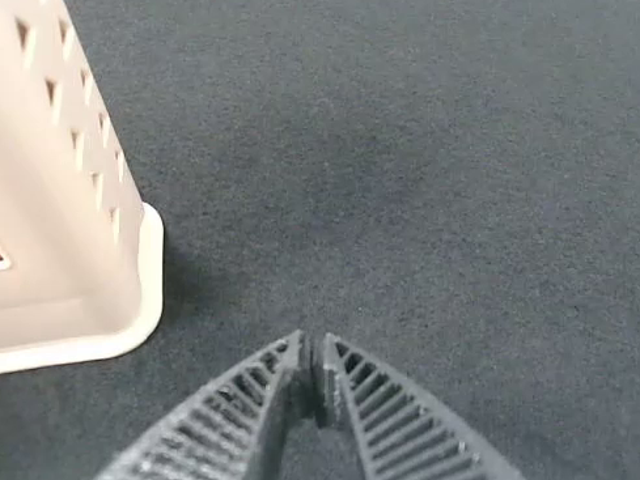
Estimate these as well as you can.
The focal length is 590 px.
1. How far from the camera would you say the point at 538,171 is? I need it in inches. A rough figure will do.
10 inches.
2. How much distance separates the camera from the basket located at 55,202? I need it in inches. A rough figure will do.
6 inches.
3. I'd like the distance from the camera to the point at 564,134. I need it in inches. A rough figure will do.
10 inches.
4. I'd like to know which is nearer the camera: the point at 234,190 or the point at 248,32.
The point at 234,190.
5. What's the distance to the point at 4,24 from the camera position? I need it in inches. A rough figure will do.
5 inches.
